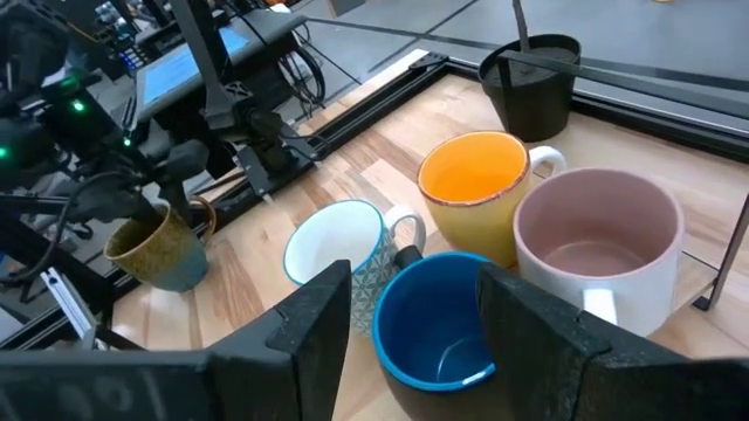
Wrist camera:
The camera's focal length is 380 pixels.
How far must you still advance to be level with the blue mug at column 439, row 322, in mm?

About 139 millimeters along the axis.

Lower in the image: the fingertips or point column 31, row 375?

In the image, point column 31, row 375 appears lower than the fingertips.

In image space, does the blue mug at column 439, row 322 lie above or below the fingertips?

In the image, the blue mug at column 439, row 322 is below the fingertips.

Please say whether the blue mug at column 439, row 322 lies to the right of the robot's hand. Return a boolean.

true

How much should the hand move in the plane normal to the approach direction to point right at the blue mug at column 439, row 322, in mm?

Shift 31 millimeters to the right and 118 millimeters down.

